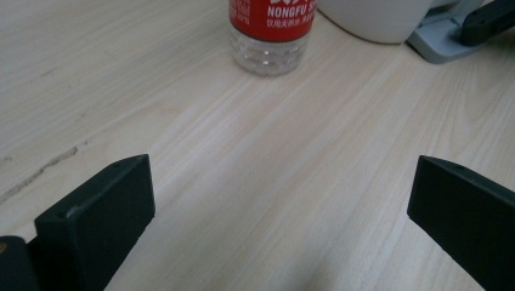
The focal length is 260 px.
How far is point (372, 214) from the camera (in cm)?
15.4
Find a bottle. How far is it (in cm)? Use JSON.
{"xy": [271, 22], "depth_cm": 16.9}
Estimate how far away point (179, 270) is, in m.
0.133
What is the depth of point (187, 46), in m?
0.232
